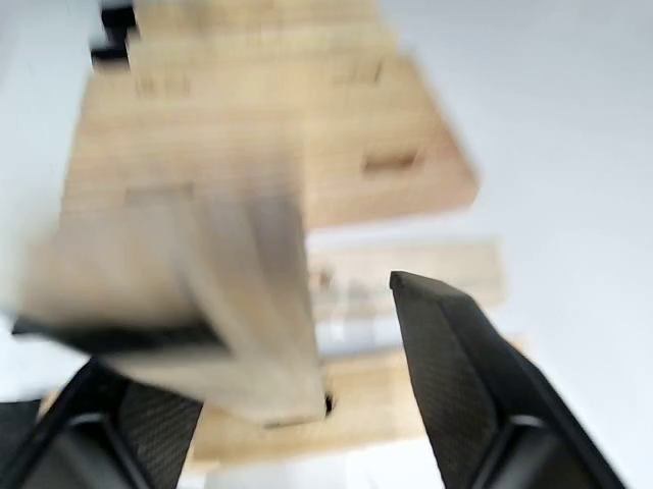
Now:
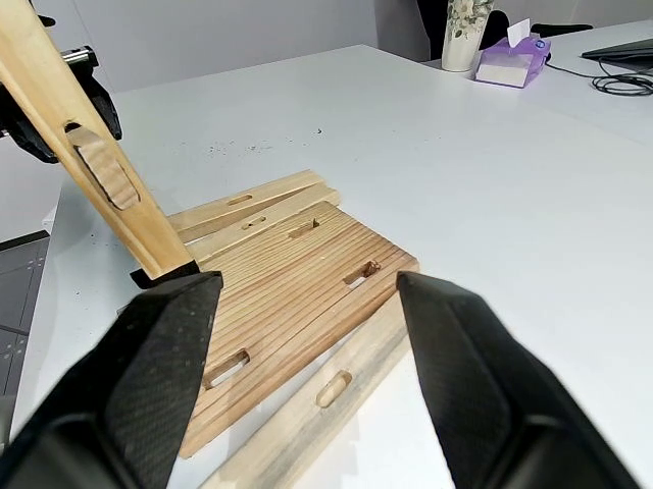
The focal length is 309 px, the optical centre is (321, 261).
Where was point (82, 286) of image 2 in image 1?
[36, 56]
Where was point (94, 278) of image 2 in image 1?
[52, 51]
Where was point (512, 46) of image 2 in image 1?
out of view
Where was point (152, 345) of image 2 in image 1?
on the gripper
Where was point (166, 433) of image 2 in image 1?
on the gripper
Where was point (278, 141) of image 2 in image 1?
out of view
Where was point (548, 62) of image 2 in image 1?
out of view
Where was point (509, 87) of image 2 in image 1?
out of view
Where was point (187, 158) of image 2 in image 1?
out of view
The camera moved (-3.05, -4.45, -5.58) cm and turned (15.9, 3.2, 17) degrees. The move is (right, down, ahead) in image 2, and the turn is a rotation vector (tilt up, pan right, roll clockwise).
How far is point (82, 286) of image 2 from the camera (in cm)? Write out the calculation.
Match in image 1: (36, 56)
Lens distortion: too large to triangulate
Depth ≈ 30.5 cm
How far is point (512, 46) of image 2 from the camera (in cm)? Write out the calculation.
Match in image 1: out of view, so can't triangulate
Depth ≈ 57.9 cm
